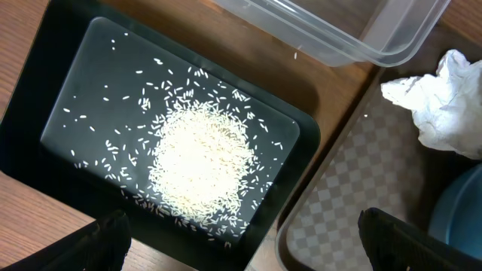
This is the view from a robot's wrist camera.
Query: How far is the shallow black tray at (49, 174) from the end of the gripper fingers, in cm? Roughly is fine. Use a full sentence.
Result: The straight-line distance between the gripper tips and the shallow black tray at (49, 174) is 26 centimeters.
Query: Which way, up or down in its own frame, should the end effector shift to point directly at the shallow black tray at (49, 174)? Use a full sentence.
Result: In the gripper's frame, the vertical direction toward the shallow black tray at (49, 174) is down.
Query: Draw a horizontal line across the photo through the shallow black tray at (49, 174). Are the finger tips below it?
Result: Yes.
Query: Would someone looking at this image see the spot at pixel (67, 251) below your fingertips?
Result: Yes.
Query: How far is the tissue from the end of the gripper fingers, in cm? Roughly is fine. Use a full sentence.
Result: The straight-line distance between the gripper tips and the tissue is 26 centimeters.
